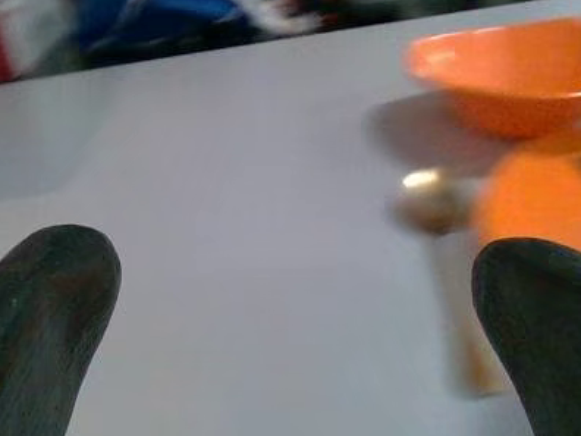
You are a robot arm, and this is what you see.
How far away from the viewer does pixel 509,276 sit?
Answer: 9.6 centimetres
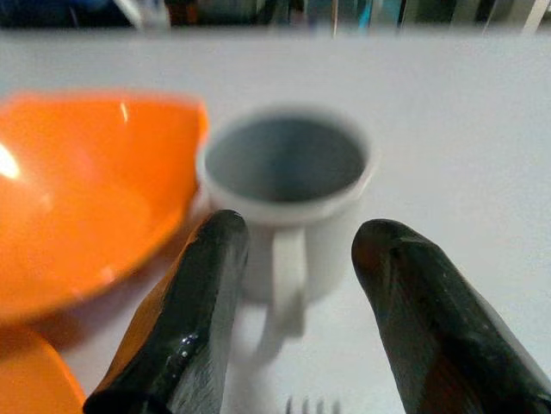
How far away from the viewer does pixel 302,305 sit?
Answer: 14.0 centimetres
